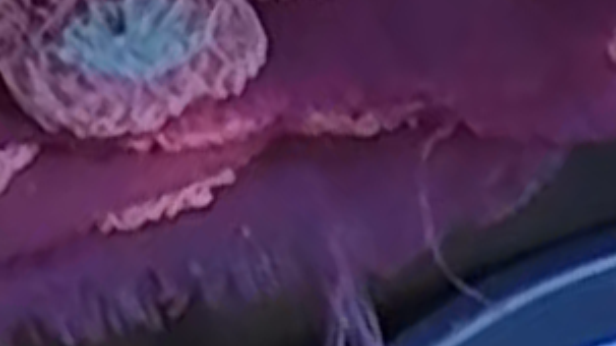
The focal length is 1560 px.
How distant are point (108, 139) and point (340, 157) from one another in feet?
0.23

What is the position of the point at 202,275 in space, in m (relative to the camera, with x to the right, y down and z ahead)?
(-0.029, 0.028, 0.431)

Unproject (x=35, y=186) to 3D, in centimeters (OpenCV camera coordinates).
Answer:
(-7.9, 0.4, 44.6)

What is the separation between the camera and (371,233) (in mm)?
442

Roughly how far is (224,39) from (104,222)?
71 millimetres

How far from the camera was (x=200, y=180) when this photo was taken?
0.46 m

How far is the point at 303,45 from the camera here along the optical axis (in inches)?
18.97

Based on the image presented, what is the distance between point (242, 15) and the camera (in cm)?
48.6

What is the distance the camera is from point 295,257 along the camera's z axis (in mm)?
438

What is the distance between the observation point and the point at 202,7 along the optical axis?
0.49 meters

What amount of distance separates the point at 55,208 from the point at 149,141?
36mm

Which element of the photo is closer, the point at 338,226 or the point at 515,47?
the point at 338,226

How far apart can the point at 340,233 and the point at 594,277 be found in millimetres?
127

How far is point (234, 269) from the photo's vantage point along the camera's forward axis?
17.12 inches

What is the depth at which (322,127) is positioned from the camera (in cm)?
47.1

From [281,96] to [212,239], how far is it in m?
0.05

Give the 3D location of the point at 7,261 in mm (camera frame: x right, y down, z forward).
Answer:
(-83, 25, 426)

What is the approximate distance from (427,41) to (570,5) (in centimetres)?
5.3

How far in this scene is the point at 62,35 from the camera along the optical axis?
18.80 inches
